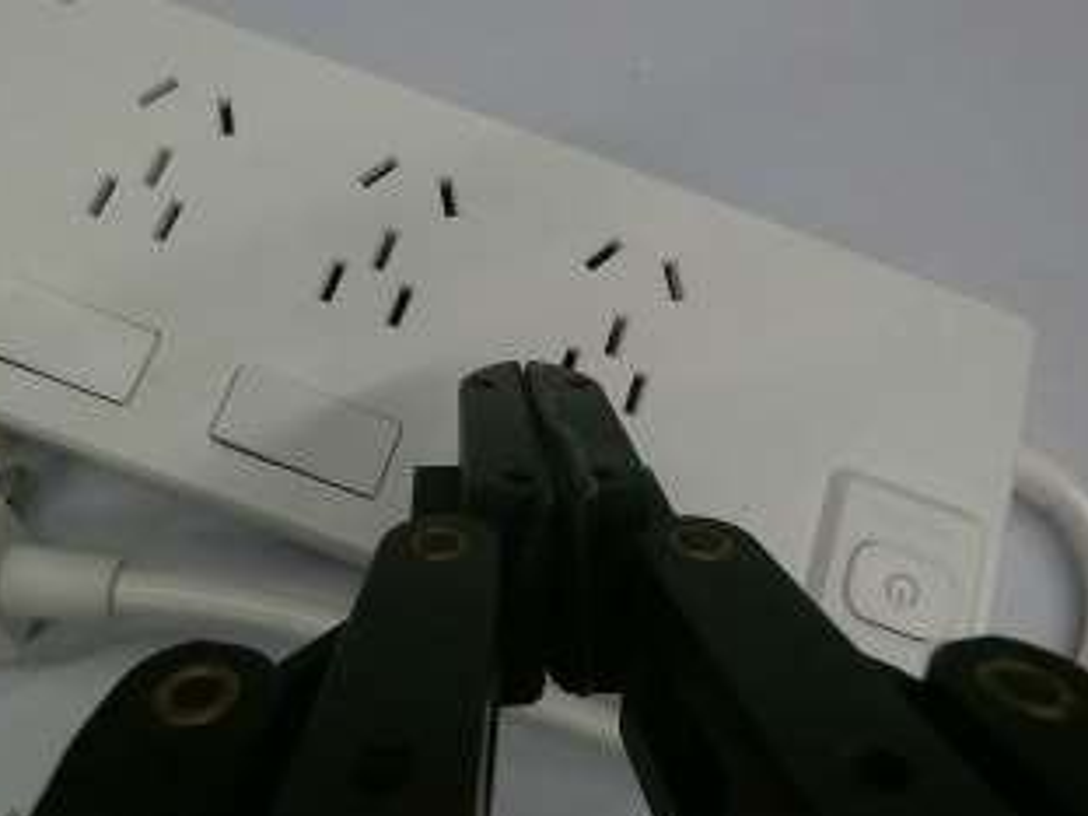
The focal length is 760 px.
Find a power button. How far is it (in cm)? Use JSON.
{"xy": [900, 586], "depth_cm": 12.5}
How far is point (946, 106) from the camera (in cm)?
18.2
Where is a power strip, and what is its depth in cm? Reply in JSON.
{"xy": [180, 246], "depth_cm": 13.0}
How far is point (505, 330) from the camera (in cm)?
13.2
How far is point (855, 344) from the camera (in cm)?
13.7
